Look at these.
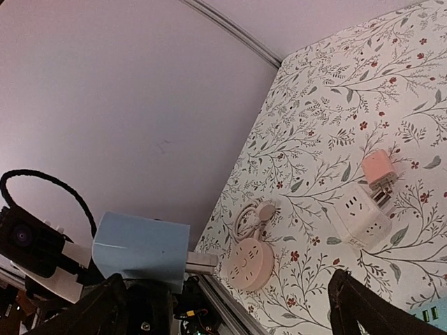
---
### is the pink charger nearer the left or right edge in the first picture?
right

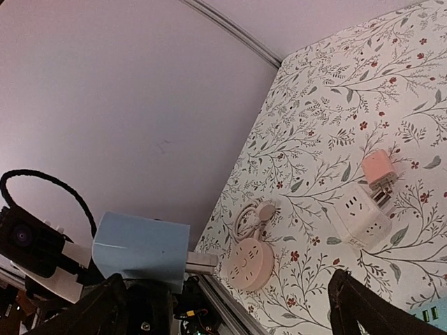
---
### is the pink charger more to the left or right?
right

